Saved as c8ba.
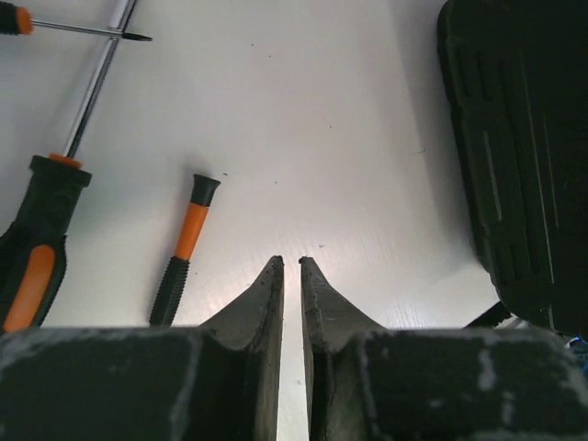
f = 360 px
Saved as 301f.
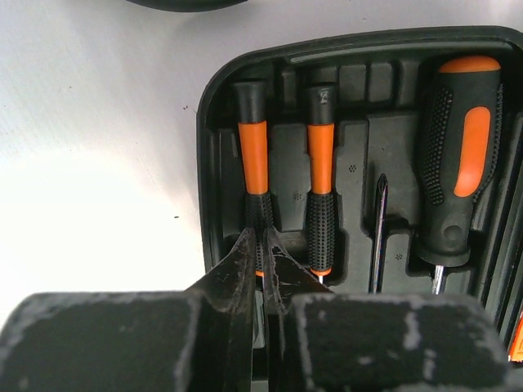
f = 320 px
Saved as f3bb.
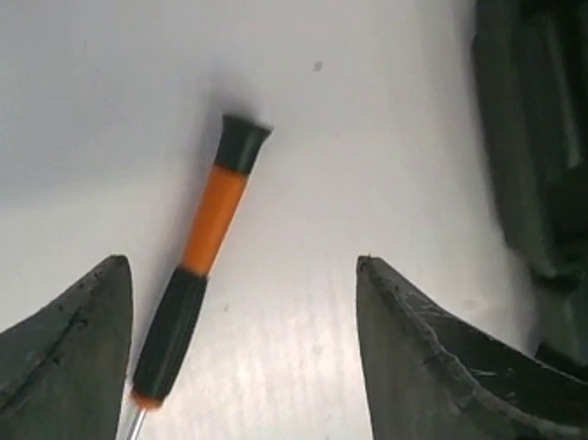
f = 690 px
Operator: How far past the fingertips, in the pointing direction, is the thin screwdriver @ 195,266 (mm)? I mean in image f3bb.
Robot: 33 millimeters
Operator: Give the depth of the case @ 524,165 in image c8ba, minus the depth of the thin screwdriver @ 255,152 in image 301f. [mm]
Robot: 181 millimeters
